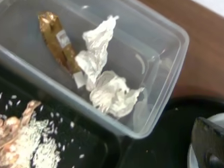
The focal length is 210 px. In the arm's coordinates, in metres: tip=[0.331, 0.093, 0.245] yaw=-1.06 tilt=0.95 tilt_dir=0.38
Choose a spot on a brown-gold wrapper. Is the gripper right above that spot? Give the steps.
Brown-gold wrapper: at (58, 44)
Going straight down, the gripper lands at: (58, 155)
Gap right in the picture ~ -0.015 m
Gap up in the picture ~ 0.174 m
Picture right, in the arm's axes = (cos(yaw), sin(yaw)) = (cos(-1.06), sin(-1.06)) = (0.489, -0.872)
Picture up, in the arm's axes = (-sin(yaw), cos(yaw)) = (0.872, 0.489)
Move = gap right * picture right + gap up * picture up = -0.015 * (0.489, -0.872) + 0.174 * (0.872, 0.489) = (0.144, 0.098) m
Goal = tip + move = (0.331, 0.093) + (0.144, 0.098) = (0.475, 0.191) m
Length of the move = sqrt(0.144**2 + 0.098**2) = 0.174 m
Lined up (within 0.02 m)? 0.174 >= 0.02, so no
